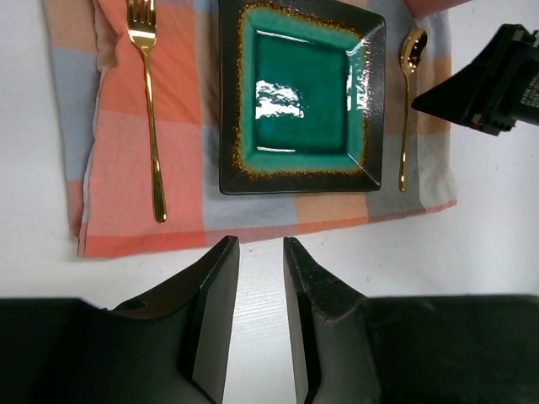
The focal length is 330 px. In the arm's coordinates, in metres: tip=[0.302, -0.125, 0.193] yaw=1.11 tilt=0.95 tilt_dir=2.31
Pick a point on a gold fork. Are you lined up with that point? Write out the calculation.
Gold fork: pixel (139, 13)
Spot straight below the gripper: (178, 219)
Offset right in the image: about -0.034 m
Offset up in the image: about 0.174 m
Image right, in the arm's axes = (cos(yaw), sin(yaw)) = (cos(1.11), sin(1.11)) = (0.445, 0.896)
Image up, in the arm's axes = (-sin(yaw), cos(yaw)) = (-0.896, 0.445)
Move = offset right * image right + offset up * image up = -0.034 * (0.445, 0.896) + 0.174 * (-0.896, 0.445) = (-0.171, 0.047) m
Goal = tip + move = (0.302, -0.125) + (-0.171, 0.047) = (0.131, -0.078) m
Length of the move = sqrt((-0.171)^2 + 0.047^2) = 0.177 m
Lined up (within 0.02 m)? 0.177 >= 0.02, so no
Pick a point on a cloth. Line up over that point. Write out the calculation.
Cloth: pixel (96, 61)
Spot straight below the gripper: (178, 219)
Offset right in the image: about -0.066 m
Offset up in the image: about 0.133 m
Image right, in the arm's axes = (cos(yaw), sin(yaw)) = (cos(1.11), sin(1.11)) = (0.445, 0.896)
Image up, in the arm's axes = (-sin(yaw), cos(yaw)) = (-0.896, 0.445)
Move = offset right * image right + offset up * image up = -0.066 * (0.445, 0.896) + 0.133 * (-0.896, 0.445) = (-0.149, 0.000) m
Goal = tip + move = (0.302, -0.125) + (-0.149, 0.000) = (0.153, -0.125) m
Length of the move = sqrt((-0.149)^2 + 0.000^2) = 0.149 m
Lined up already (within 0.02 m)? 0.149 >= 0.02, so no
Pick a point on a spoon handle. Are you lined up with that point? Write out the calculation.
Spoon handle: pixel (407, 105)
Spot straight below the gripper: (178, 219)
Offset right in the image: about 0.298 m
Offset up in the image: about 0.141 m
Image right, in the arm's axes = (cos(yaw), sin(yaw)) = (cos(1.11), sin(1.11)) = (0.445, 0.896)
Image up, in the arm's axes = (-sin(yaw), cos(yaw)) = (-0.896, 0.445)
Move = offset right * image right + offset up * image up = 0.298 * (0.445, 0.896) + 0.141 * (-0.896, 0.445) = (0.006, 0.330) m
Goal = tip + move = (0.302, -0.125) + (0.006, 0.330) = (0.308, 0.205) m
Length of the move = sqrt(0.006^2 + 0.330^2) = 0.330 m
Lined up (within 0.02 m)? 0.330 >= 0.02, so no
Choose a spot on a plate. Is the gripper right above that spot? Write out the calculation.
Plate: pixel (304, 61)
Spot straight below the gripper: (178, 219)
Offset right in the image: about 0.132 m
Offset up in the image: about 0.167 m
Image right, in the arm's axes = (cos(yaw), sin(yaw)) = (cos(1.11), sin(1.11)) = (0.445, 0.896)
Image up, in the arm's axes = (-sin(yaw), cos(yaw)) = (-0.896, 0.445)
Move = offset right * image right + offset up * image up = 0.132 * (0.445, 0.896) + 0.167 * (-0.896, 0.445) = (-0.091, 0.193) m
Goal = tip + move = (0.302, -0.125) + (-0.091, 0.193) = (0.211, 0.068) m
Length of the move = sqrt((-0.091)^2 + 0.193^2) = 0.213 m
Lined up (within 0.02 m)? 0.213 >= 0.02, so no
